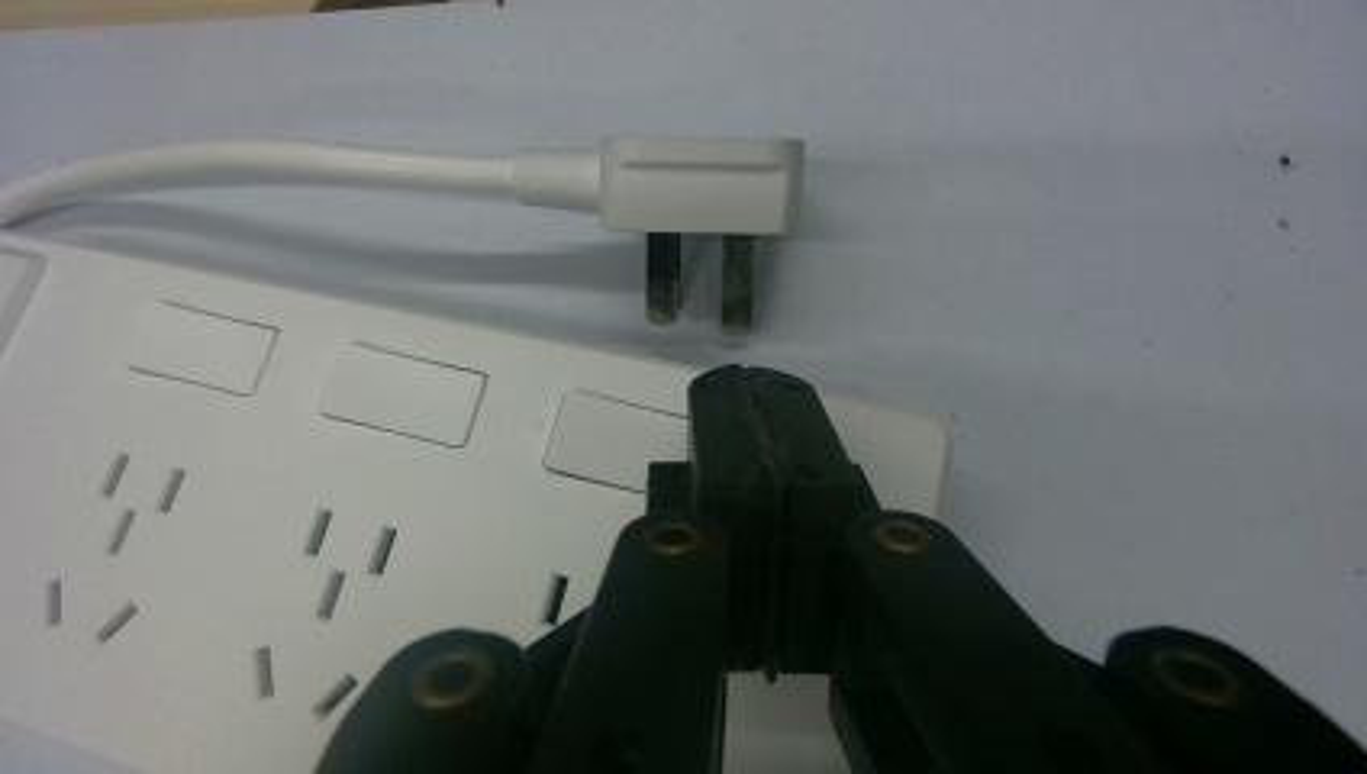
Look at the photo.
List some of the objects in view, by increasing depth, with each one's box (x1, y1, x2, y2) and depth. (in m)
1. white power plug: [0, 135, 803, 332]; 0.115 m
2. white power strip: [0, 235, 945, 774]; 0.123 m

